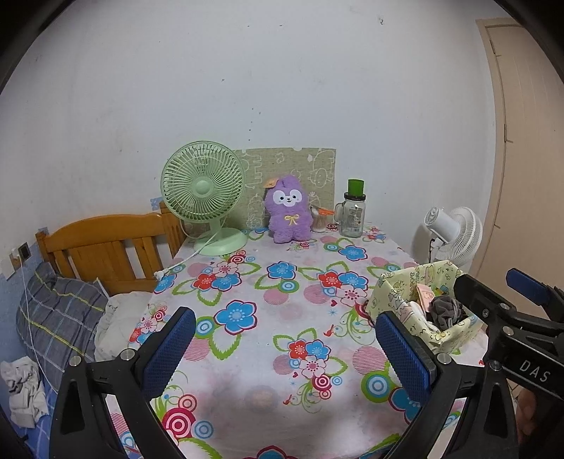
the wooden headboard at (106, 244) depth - 26.4 in.
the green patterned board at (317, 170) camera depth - 28.5 in.
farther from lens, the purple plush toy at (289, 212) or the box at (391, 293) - The purple plush toy.
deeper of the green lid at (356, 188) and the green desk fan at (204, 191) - The green lid.
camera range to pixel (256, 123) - 24.6 in.
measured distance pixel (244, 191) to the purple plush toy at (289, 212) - 7.5 in.
